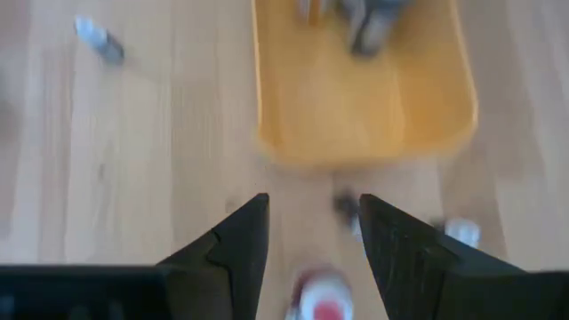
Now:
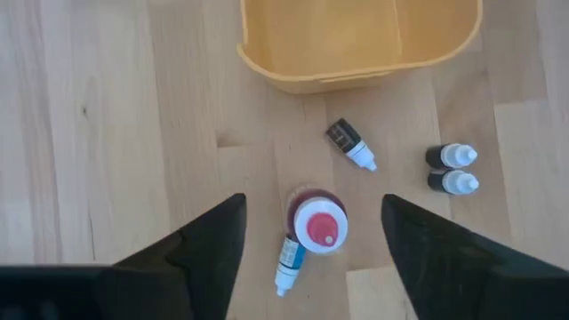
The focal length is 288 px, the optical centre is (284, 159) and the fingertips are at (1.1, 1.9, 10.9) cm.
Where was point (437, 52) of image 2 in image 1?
[438, 139]
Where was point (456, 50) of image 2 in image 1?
[453, 136]
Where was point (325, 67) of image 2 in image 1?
[332, 150]
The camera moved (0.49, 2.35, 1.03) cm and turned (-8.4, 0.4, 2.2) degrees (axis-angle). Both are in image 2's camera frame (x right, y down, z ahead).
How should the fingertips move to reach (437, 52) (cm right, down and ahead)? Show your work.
In image 1: (438, 139)
Lens distortion: small
With the camera's turn undone = (438, 139) rotated by (8.4, -0.4, -2.2) degrees = (437, 90)
Disparity in y = 90 - 52 = 38 px
Pixels from centre = 90 - 159 = -69 px
Depth = (focal length * move down - pixels from centre * move ahead) / disparity = (288 * 2.35 - (-69) * 1.03) / 38 = (676.8 - (-71.07)) / 38 = 747.87 / 38 = 19.7 cm
Right of the camera ~ 10.6 cm
Down from the camera ~ -7.4 cm
Offset = (right, down, depth) - fingertips = (10.6, -7.4, 19.7) - (1.1, 1.9, 10.9) = (9.5, -9.3, 8.8) cm
Between the fingers? no
